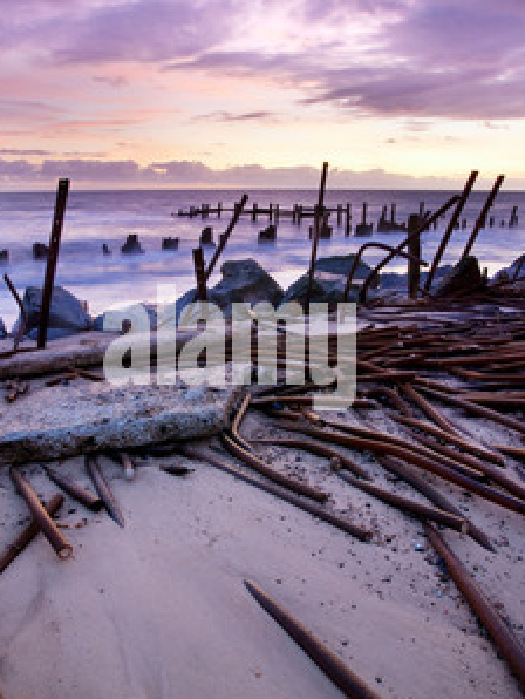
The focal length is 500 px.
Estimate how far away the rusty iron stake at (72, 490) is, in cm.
295.3
